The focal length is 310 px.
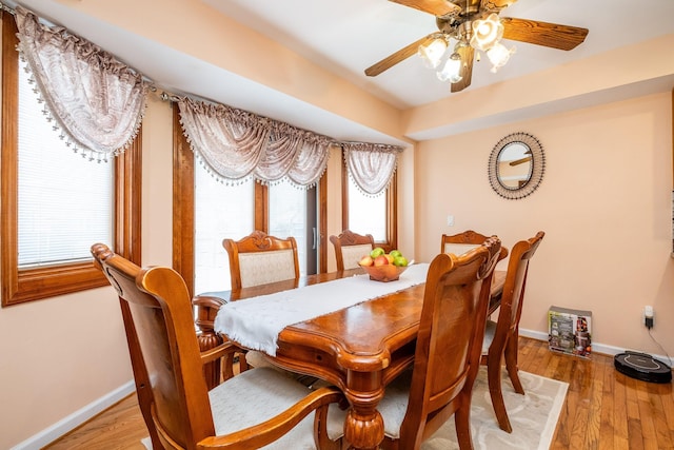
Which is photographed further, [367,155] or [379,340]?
[367,155]

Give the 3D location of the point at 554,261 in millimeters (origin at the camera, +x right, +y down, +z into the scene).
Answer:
(2097, 355, 2955)

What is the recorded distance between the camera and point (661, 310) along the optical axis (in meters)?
2.48

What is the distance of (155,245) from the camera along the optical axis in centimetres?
217

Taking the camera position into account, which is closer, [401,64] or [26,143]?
[26,143]

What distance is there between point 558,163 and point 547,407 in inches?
84.7

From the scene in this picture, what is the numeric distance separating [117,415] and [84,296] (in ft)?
2.41

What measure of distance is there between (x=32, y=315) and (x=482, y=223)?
3673 millimetres

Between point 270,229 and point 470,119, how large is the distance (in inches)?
88.8

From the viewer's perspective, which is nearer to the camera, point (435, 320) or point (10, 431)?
point (435, 320)

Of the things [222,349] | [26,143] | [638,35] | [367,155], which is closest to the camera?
[222,349]

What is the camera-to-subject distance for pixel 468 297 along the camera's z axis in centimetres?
107

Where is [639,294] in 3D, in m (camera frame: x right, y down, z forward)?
(2.53, 0.58, 2.56)

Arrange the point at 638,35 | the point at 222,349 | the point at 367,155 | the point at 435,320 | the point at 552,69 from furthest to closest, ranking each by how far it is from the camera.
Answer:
1. the point at 367,155
2. the point at 552,69
3. the point at 638,35
4. the point at 222,349
5. the point at 435,320

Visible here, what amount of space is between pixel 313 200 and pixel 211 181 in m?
1.13

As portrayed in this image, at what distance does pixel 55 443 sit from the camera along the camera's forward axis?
5.21 feet

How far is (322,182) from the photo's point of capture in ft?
11.0

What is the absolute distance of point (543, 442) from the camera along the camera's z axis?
159 cm

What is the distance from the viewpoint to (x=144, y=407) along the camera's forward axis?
1.01 metres

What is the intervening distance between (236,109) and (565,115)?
9.82ft

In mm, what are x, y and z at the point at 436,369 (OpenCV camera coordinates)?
(328, 475, 1009)

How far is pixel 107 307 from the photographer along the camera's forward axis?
1926mm

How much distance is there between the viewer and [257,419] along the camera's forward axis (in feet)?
3.31
